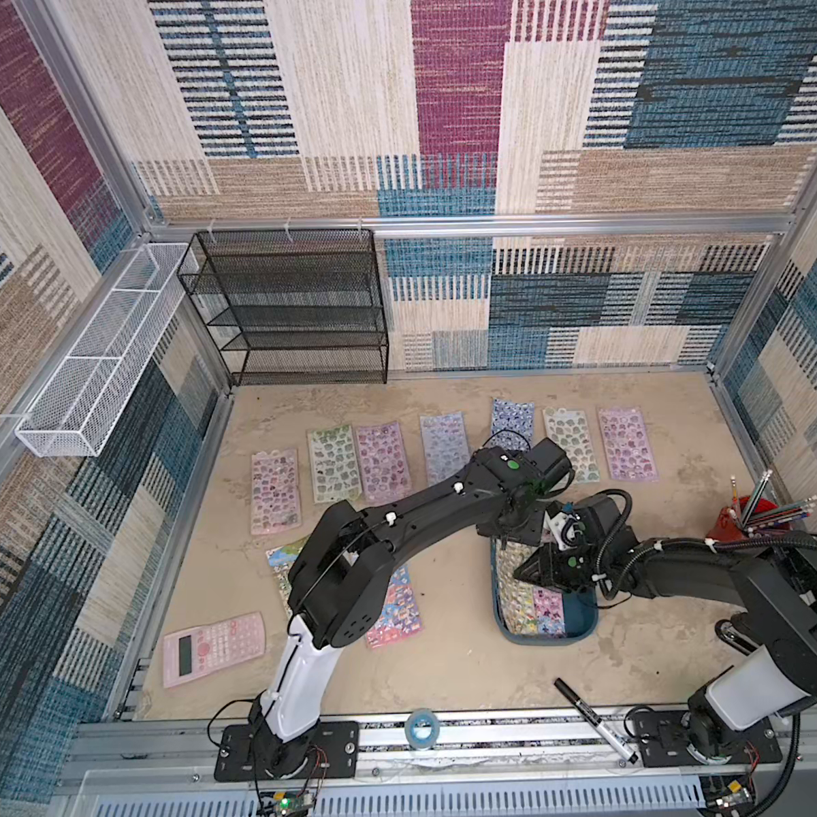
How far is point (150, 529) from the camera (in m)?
0.960
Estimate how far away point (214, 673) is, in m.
0.815
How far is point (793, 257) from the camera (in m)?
1.000
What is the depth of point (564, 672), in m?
0.818
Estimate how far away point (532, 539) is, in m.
0.790
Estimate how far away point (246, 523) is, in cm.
98.4
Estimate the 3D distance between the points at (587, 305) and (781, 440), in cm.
48.3
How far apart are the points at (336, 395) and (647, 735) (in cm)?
88.0
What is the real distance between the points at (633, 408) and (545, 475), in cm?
52.4
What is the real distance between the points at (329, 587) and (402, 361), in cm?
78.2
